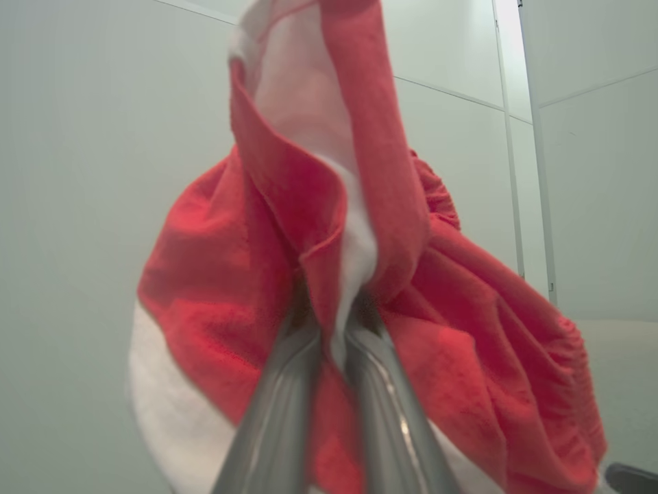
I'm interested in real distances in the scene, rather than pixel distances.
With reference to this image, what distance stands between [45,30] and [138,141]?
0.678 feet

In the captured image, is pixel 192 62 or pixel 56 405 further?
pixel 192 62

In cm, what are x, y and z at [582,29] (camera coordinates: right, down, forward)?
(77.0, -66.1, 95.0)

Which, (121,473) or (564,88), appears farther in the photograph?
(564,88)

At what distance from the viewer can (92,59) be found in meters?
0.533

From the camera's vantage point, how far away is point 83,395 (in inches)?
20.37

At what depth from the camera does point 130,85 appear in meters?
0.569

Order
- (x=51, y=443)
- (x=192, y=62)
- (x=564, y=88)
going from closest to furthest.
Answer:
(x=51, y=443), (x=192, y=62), (x=564, y=88)

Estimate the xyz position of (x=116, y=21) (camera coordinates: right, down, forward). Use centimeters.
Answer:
(-36.6, -38.7, 55.4)

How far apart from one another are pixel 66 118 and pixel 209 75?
0.870 ft

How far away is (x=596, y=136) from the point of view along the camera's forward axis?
3.160ft

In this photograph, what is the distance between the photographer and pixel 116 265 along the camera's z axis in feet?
1.813

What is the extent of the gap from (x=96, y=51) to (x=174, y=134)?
0.173m

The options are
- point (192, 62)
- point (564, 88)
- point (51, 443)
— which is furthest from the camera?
point (564, 88)

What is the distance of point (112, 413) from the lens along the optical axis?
0.542 meters

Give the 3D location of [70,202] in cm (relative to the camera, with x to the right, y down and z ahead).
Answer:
(-40.1, -6.8, 51.5)

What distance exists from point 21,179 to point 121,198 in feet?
0.433

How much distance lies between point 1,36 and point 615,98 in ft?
4.570

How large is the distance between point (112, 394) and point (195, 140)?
0.462m

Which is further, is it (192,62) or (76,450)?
(192,62)

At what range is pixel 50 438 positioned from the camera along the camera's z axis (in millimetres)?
489

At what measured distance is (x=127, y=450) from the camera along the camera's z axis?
0.552m

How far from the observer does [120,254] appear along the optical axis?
1.827 feet
